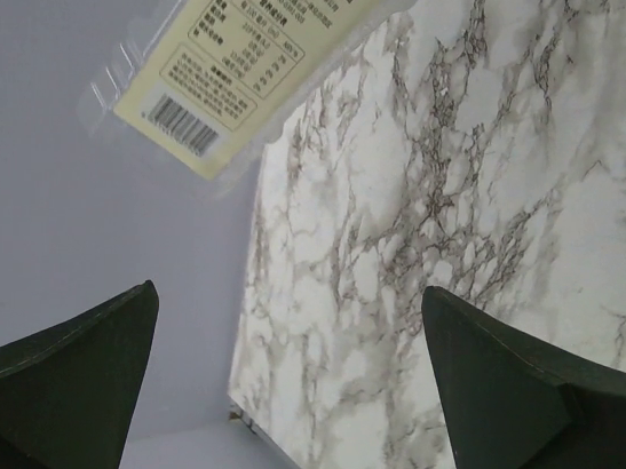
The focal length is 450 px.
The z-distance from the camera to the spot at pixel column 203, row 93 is 182 mm.
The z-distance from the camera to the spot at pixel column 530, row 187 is 359 mm.
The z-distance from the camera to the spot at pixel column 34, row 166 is 519 mm.
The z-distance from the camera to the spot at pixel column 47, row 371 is 87 mm.
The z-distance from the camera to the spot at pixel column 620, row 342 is 302 mm.
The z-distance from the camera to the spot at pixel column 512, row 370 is 86 mm.
